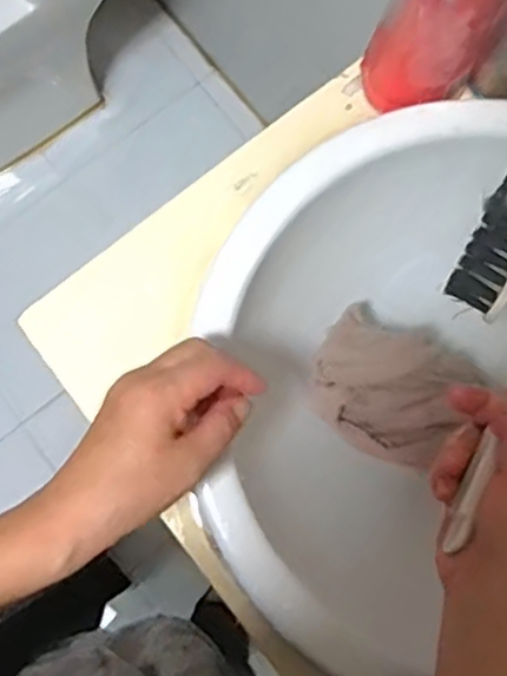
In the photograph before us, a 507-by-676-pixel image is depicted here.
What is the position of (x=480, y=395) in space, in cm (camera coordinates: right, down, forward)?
(12.8, 3.2, 43.2)

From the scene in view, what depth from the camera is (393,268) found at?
1.893 ft

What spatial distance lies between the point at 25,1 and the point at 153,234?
62.1 cm

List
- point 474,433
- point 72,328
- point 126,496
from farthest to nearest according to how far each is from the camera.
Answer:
point 72,328 > point 474,433 > point 126,496

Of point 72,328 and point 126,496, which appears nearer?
point 126,496

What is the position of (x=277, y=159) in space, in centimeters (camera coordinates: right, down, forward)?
(1.7, -12.7, 53.3)

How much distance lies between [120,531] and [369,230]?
27.1 centimetres

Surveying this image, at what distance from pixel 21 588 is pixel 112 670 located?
4.68 inches

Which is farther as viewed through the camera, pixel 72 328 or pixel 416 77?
pixel 72 328

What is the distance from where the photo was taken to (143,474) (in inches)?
15.27

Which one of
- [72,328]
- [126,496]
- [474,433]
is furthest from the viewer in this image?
[72,328]

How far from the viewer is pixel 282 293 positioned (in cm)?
54.8

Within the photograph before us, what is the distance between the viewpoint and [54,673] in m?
0.462

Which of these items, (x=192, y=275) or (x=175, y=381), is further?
(x=192, y=275)

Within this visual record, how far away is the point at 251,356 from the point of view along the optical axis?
53.2 cm

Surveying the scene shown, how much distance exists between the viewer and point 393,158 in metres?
0.495

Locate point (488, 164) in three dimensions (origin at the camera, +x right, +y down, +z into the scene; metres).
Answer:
(0.165, -0.122, 0.522)

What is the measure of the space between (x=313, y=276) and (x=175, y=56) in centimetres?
97.5

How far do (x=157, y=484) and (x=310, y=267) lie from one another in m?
0.214

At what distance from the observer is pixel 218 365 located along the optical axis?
1.377ft

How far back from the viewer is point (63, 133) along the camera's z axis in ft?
4.580

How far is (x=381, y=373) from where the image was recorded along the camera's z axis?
0.512 meters

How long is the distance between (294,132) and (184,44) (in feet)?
3.124
